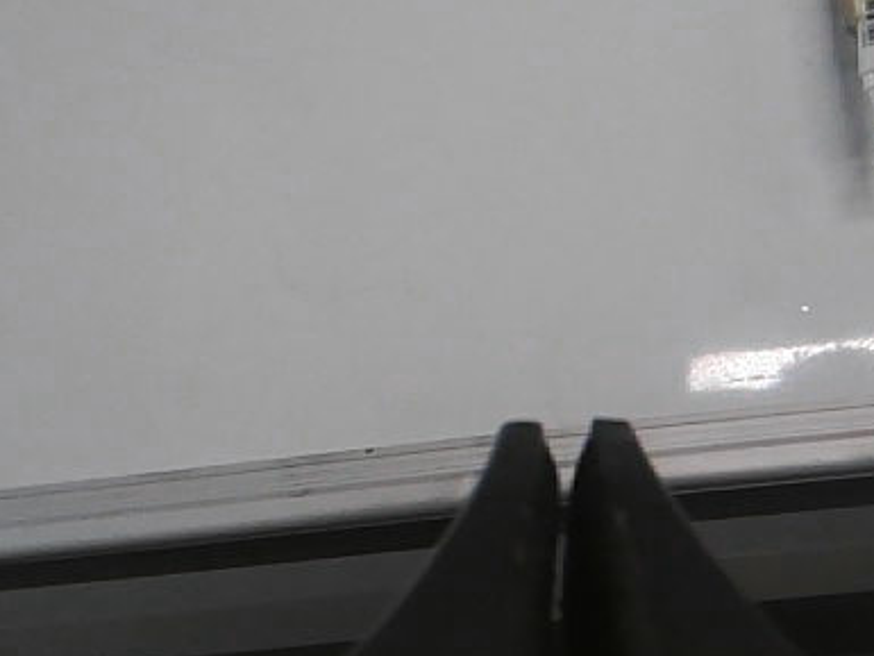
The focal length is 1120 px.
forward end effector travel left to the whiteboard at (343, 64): 25.0 cm
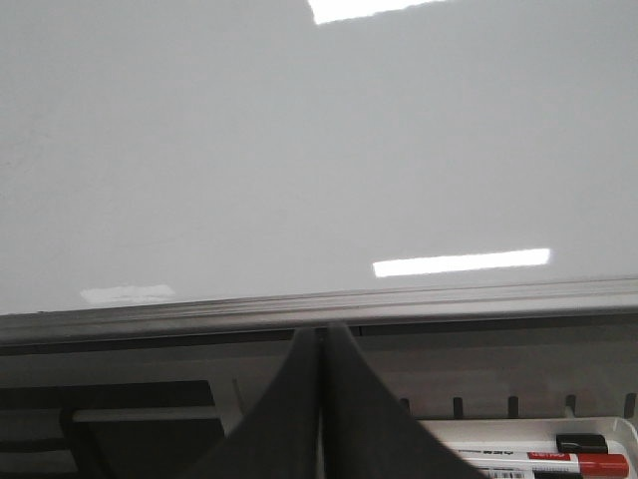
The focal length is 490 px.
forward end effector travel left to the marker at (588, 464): 16.6 cm
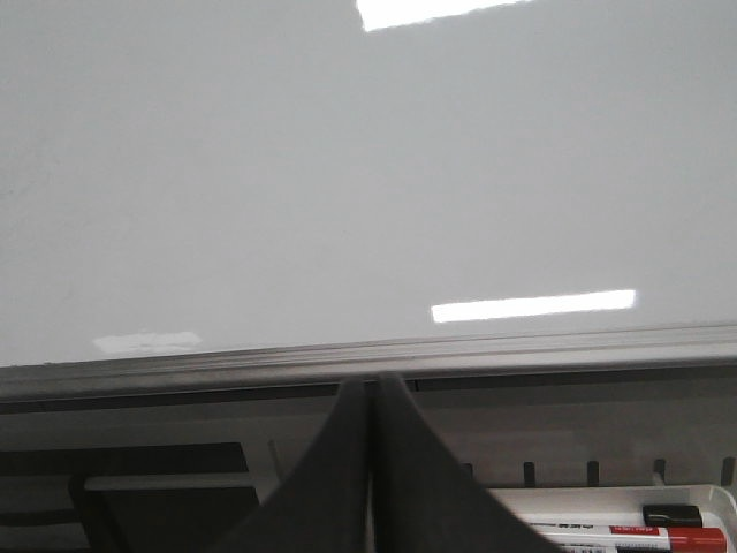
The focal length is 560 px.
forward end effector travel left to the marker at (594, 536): 17.5 cm
